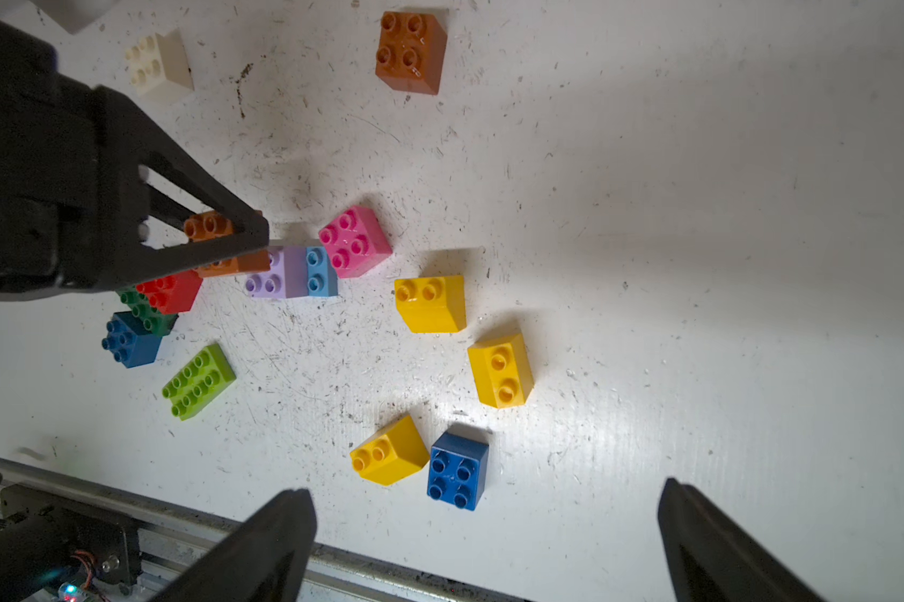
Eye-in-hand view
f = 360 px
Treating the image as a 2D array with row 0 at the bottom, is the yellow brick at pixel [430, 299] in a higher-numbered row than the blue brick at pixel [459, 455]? Yes.
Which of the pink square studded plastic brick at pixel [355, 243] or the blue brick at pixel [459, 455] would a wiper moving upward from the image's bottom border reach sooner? The blue brick.
